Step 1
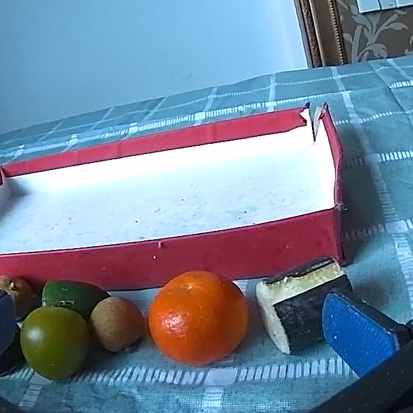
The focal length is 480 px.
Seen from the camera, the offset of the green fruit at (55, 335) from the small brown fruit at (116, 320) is 27 millimeters to the left, 5 millimeters down and 11 millimeters back.
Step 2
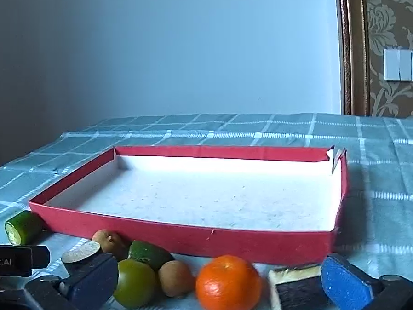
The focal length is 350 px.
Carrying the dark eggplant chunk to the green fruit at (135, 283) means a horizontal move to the left in the frame.
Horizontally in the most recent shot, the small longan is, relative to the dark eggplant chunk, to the left.
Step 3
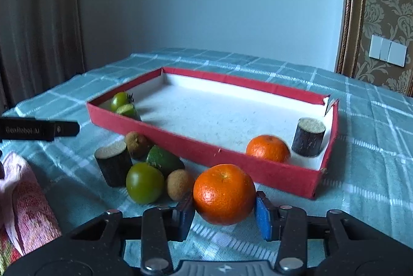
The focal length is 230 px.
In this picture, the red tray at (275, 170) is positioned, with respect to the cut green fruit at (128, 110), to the right.
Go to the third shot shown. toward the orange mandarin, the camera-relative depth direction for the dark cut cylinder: closer
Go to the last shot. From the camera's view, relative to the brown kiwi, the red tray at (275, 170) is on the right.
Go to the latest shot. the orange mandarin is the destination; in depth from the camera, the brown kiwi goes closer
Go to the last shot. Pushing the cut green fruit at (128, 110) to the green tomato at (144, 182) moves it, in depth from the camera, closer
